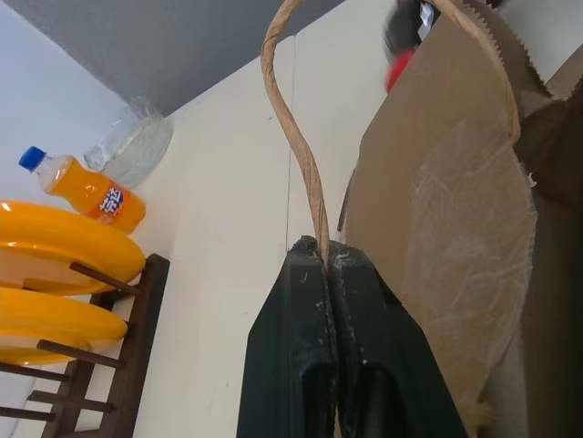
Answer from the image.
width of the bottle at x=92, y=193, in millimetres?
It measures about 49 millimetres.

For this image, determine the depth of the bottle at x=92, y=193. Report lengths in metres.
It's about 0.454 metres away.

